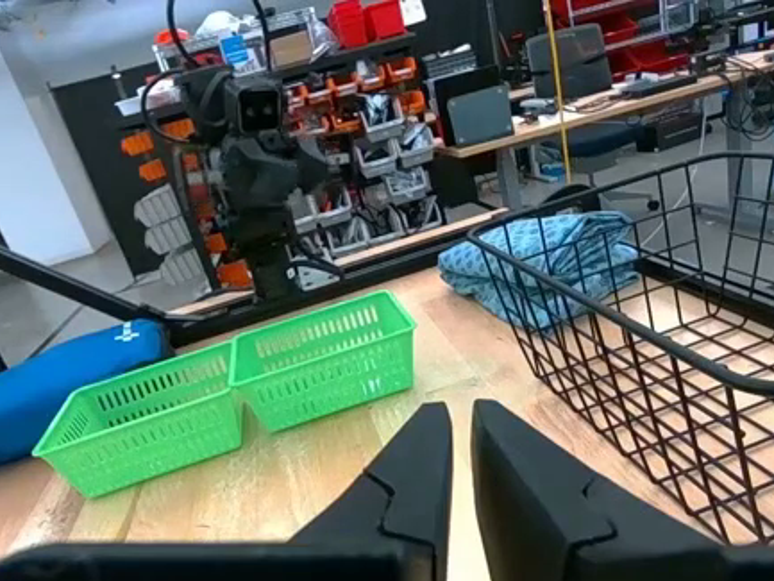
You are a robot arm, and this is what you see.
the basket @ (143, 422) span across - 144 millimetres.
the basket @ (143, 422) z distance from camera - 424 millimetres.
